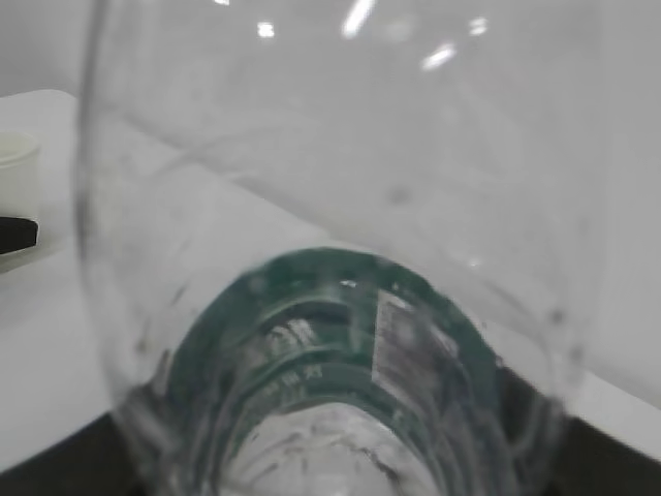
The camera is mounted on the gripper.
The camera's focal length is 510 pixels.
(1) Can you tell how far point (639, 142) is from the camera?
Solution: 332 mm
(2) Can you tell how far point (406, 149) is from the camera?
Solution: 439 mm
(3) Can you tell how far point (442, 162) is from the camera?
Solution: 428 mm
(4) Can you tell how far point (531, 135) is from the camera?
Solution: 376 mm
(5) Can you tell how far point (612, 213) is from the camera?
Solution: 363 mm
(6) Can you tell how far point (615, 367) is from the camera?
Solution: 409 mm
